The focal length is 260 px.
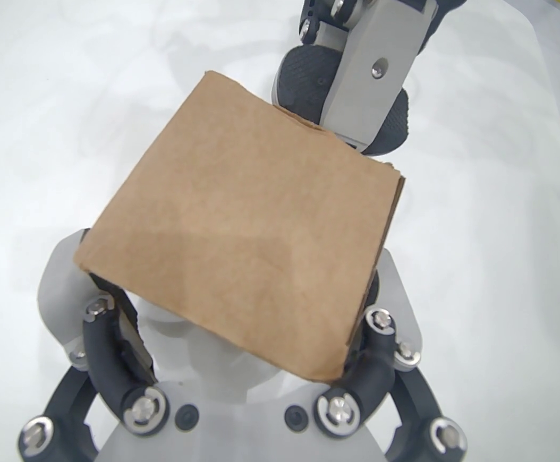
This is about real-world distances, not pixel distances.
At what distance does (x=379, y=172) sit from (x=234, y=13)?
0.219 metres

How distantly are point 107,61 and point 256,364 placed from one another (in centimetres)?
23.0

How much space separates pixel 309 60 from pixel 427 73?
0.208 meters

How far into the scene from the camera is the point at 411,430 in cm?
7.0

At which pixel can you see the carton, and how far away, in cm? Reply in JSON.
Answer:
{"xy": [244, 219], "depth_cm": 7.6}

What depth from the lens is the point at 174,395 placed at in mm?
57

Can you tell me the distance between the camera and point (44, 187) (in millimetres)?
131

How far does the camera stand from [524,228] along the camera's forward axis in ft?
0.758

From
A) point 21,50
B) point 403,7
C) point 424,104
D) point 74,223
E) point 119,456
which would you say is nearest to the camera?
point 119,456

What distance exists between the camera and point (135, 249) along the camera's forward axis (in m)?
0.063

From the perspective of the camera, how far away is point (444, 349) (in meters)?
0.173

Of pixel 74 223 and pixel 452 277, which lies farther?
pixel 452 277

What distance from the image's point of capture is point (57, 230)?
126 mm

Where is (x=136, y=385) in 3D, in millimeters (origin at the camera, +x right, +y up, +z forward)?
(-36, -40, 58)

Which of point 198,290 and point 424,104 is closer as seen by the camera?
point 198,290

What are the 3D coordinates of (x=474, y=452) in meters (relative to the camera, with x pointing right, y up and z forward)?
(0.123, -0.138, 0.157)

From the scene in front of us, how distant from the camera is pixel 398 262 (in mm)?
184

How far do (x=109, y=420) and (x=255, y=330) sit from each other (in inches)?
4.34
